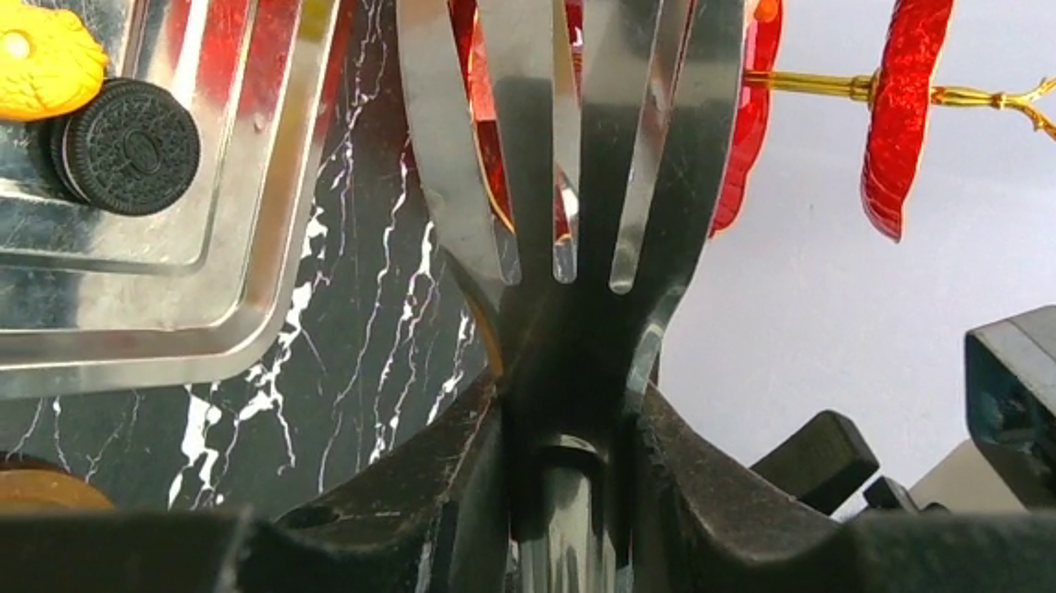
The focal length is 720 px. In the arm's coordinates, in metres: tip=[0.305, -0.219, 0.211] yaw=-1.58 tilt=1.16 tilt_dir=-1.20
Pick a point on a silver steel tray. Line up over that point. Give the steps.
Silver steel tray: pixel (170, 297)
Spot straight below the gripper: (6, 219)
Error right in the picture ≈ 0.041 m
Error up in the picture ≈ -0.051 m
Picture right, in the arm's axes = (cos(yaw), sin(yaw)) = (cos(-1.58), sin(-1.58)) = (-0.009, -1.000)
Picture up, in the arm's axes = (-sin(yaw), cos(yaw)) = (1.000, -0.009)
Move = error right × picture right + error up × picture up = 0.041 × (-0.009, -1.000) + (-0.051) × (1.000, -0.009) = (-0.051, -0.041) m
New position = tip + move = (0.305, -0.219) + (-0.051, -0.041) = (0.254, -0.260) m
Distance to move = √((-0.051)² + (-0.041)²) = 0.065 m
Lined up to begin with (within 0.02 m)? 0.065 ≥ 0.02, so no
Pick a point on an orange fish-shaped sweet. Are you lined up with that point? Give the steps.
Orange fish-shaped sweet: pixel (50, 58)
Spot straight below the gripper: (6, 219)
Error right in the picture ≈ 0.020 m
Error up in the picture ≈ 0.046 m
Picture right, in the arm's axes = (cos(yaw), sin(yaw)) = (cos(-1.58), sin(-1.58)) = (-0.009, -1.000)
Picture up, in the arm's axes = (-sin(yaw), cos(yaw)) = (1.000, -0.009)
Move = error right × picture right + error up × picture up = 0.020 × (-0.009, -1.000) + 0.046 × (1.000, -0.009) = (0.046, -0.020) m
New position = tip + move = (0.305, -0.219) + (0.046, -0.020) = (0.351, -0.239) m
Distance to move = √(0.046² + (-0.020)²) = 0.050 m
Lined up (within 0.02 m)? 0.050 ≥ 0.02, so no
